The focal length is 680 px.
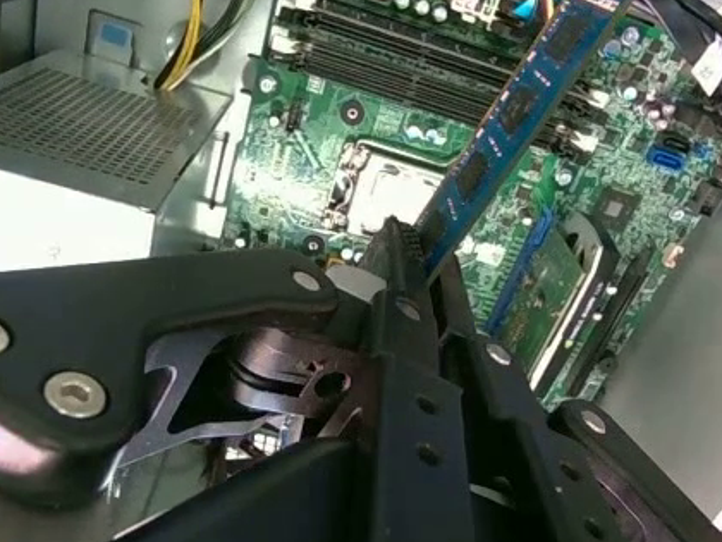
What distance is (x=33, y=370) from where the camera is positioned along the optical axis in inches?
2.92

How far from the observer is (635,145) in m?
0.345

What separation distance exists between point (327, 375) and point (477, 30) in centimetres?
24.6

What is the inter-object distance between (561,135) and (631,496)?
0.257 m

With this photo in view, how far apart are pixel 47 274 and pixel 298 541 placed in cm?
4.8

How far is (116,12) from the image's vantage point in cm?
33.0

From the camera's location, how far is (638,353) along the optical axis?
392 mm

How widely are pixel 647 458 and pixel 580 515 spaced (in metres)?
0.037

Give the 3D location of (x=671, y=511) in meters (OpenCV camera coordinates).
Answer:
(0.048, 0.038, 0.104)

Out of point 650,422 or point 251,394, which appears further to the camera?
point 650,422

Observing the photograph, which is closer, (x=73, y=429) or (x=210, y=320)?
(x=73, y=429)

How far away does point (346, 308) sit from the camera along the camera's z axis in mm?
129

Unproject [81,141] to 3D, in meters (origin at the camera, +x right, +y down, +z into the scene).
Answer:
(-0.100, -0.046, 0.245)

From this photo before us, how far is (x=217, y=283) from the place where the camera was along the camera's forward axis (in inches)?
4.13

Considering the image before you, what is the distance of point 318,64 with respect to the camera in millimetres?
326

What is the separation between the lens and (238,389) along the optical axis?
0.116 meters

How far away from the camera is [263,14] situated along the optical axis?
1.072 ft

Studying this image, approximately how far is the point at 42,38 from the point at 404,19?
0.578 feet

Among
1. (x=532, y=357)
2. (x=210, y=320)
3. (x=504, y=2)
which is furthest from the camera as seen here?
(x=532, y=357)

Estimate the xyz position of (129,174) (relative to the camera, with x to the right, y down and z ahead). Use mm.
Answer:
(-78, -32, 232)

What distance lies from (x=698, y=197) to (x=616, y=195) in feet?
0.135

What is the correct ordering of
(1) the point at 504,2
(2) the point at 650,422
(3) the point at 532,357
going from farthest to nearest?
(2) the point at 650,422
(3) the point at 532,357
(1) the point at 504,2

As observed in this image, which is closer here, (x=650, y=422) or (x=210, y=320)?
(x=210, y=320)
